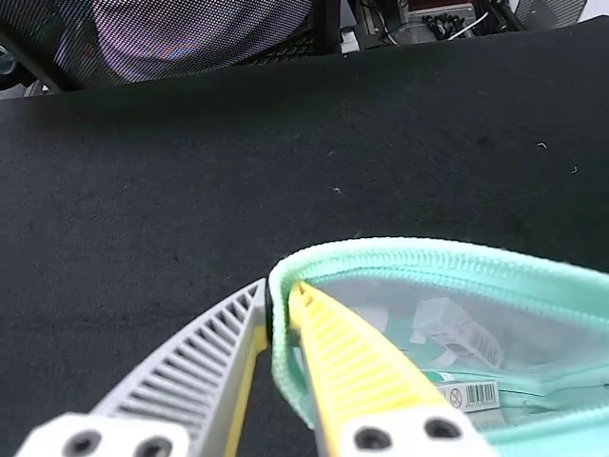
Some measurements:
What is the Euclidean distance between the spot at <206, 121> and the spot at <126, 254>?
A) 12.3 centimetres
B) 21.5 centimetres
A) 12.3 centimetres
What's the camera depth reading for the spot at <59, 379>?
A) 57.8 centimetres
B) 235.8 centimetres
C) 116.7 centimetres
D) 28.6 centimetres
D) 28.6 centimetres
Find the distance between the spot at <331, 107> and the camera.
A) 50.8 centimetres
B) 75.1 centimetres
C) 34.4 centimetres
C) 34.4 centimetres
